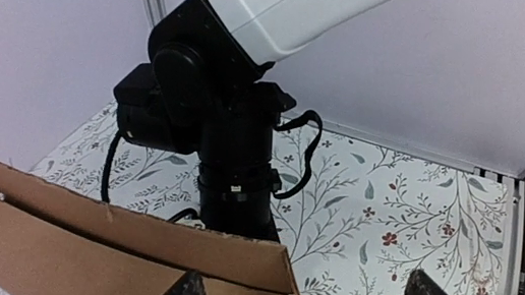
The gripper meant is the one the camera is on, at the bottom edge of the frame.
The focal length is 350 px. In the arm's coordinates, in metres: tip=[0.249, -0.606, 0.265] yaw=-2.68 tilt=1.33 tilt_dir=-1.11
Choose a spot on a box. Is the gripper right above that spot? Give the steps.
Box: at (89, 261)
Spot straight below the gripper: below the picture
Gap right in the picture ≈ -0.126 m
Gap up in the picture ≈ 0.032 m
Picture right, in the arm's axes = (cos(yaw), sin(yaw)) = (cos(-2.68), sin(-2.68)) = (-0.895, -0.445)
Picture up, in the arm's axes = (-sin(yaw), cos(yaw)) = (0.445, -0.895)
Move = gap right * picture right + gap up * picture up = -0.126 * (-0.895, -0.445) + 0.032 * (0.445, -0.895) = (0.127, 0.027) m
Goal = tip + move = (0.249, -0.606) + (0.127, 0.027) = (0.376, -0.579) m
Distance to move = sqrt(0.127^2 + 0.027^2) = 0.130 m
Lined up (within 0.02 m)? 0.130 >= 0.02, so no
